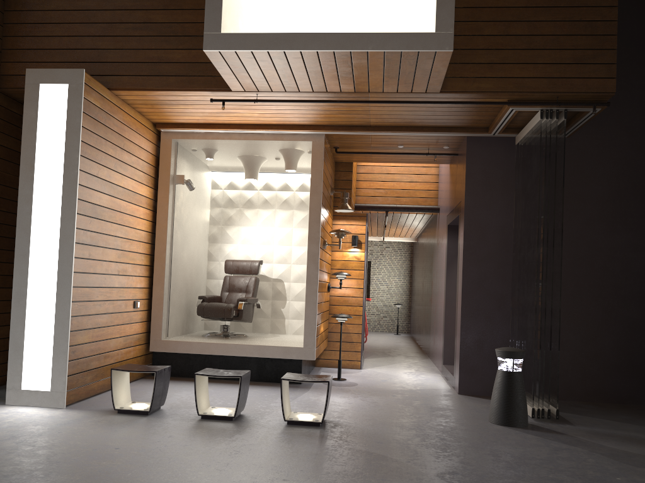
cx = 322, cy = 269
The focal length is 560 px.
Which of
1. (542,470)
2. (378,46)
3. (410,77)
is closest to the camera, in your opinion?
(542,470)

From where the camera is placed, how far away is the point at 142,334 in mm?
6590

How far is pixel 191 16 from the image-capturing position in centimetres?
553

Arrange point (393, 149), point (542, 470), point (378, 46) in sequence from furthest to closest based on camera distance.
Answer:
1. point (393, 149)
2. point (378, 46)
3. point (542, 470)

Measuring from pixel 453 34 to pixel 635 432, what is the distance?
12.5 feet

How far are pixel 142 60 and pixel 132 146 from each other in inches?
38.6

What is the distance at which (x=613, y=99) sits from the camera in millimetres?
6473

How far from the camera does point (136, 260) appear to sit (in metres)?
6.37

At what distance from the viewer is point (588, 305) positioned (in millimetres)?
6409

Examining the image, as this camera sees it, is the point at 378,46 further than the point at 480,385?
No

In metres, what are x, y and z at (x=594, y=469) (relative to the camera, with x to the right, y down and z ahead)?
(1.87, 1.38, 3.84)

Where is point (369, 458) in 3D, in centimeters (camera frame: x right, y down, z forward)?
(33, 132, 387)

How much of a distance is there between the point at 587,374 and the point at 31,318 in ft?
19.3

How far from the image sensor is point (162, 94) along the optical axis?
5.63 meters

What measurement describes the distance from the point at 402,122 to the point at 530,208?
5.59 ft

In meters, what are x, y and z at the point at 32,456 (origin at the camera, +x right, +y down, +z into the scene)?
(-1.88, 1.22, 3.61)

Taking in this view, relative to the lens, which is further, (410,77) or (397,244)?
(397,244)

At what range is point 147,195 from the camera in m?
6.60

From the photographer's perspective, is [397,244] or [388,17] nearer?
[388,17]

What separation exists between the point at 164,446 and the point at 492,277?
165 inches

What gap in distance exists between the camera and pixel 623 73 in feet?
21.2

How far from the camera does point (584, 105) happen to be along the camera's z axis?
531cm

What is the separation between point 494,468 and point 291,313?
4.84 m
